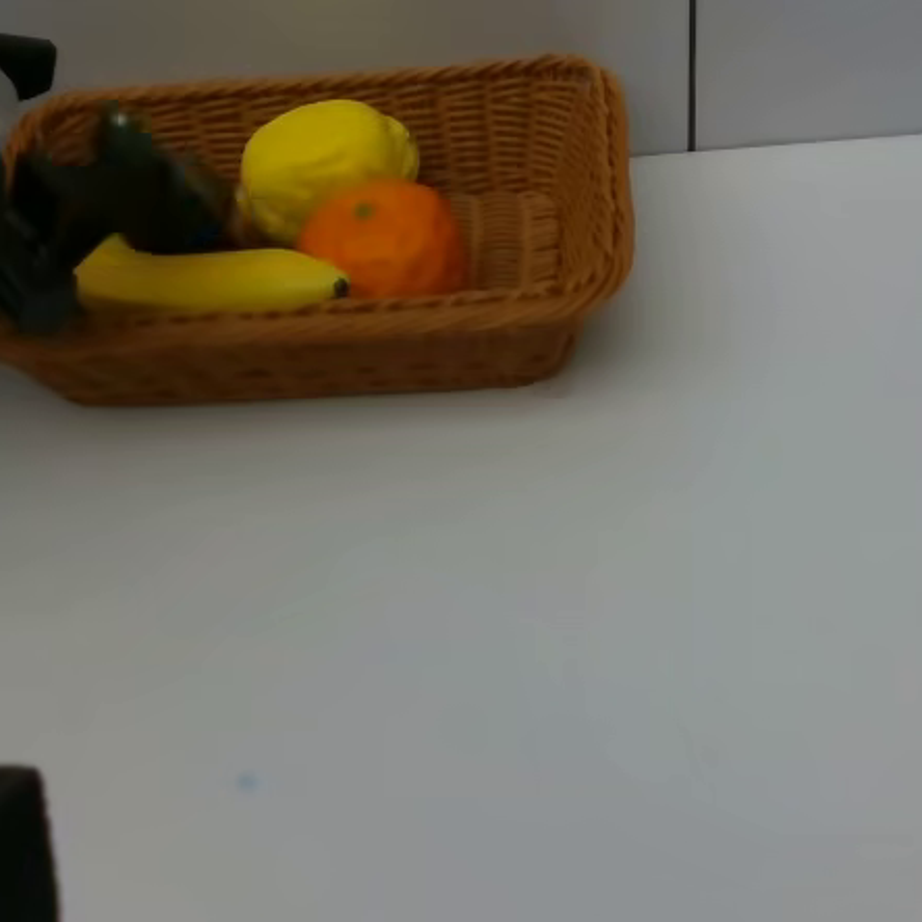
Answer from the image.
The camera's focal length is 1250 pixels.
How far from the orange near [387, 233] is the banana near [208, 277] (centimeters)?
7.8 centimeters
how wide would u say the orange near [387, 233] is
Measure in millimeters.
74 millimeters
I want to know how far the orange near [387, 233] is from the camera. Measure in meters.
0.530 meters
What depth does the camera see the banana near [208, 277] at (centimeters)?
53.4 centimeters
